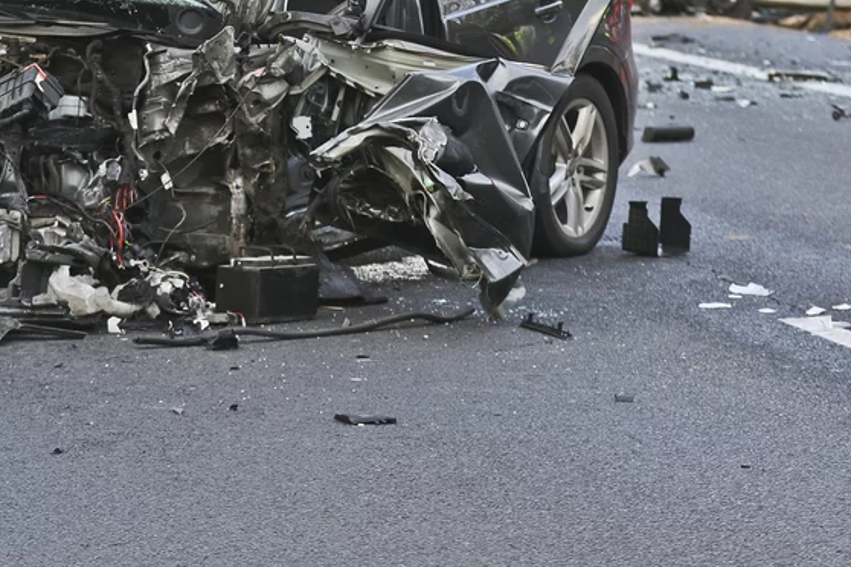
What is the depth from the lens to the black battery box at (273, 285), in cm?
1336.7
